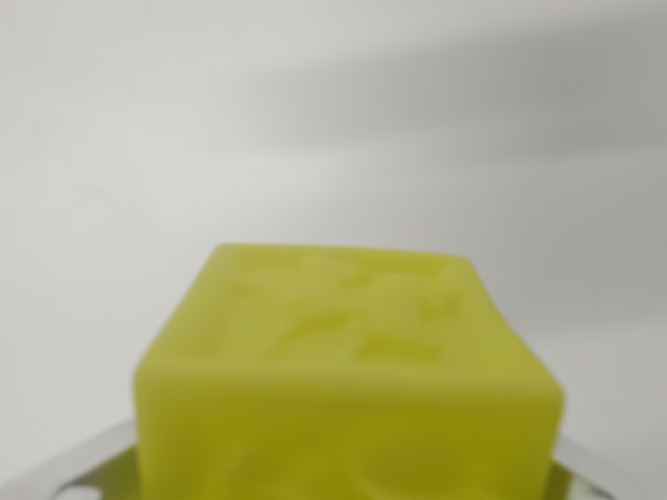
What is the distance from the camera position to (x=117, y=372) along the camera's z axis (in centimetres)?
40.5

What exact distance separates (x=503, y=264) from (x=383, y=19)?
7.23 inches

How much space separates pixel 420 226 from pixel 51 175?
254mm

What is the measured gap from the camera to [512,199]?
1.188ft

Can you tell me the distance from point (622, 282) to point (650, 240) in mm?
35

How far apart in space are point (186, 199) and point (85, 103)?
3.41 inches

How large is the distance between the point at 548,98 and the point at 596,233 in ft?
0.329

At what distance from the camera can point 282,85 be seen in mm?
341

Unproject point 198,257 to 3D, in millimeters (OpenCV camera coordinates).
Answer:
(-102, 4, 377)

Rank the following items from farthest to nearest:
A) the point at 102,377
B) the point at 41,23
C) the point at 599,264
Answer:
the point at 102,377
the point at 599,264
the point at 41,23

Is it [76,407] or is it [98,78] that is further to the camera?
[76,407]

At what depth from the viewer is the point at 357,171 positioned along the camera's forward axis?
0.357m

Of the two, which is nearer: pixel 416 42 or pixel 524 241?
pixel 416 42

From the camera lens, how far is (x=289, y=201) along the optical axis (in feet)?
1.194

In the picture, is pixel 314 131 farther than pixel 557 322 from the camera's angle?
No

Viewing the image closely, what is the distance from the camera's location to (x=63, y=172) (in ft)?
1.181

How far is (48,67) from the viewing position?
34.0 cm

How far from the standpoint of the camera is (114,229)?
0.371 meters

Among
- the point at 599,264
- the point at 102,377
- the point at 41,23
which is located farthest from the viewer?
the point at 102,377

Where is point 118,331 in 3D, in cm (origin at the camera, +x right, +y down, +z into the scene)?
(-16.6, 6.0, 39.5)

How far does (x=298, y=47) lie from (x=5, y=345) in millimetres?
308

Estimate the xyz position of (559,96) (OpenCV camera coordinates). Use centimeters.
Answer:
(14.0, -10.0, 34.2)

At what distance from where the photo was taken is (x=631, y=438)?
417mm
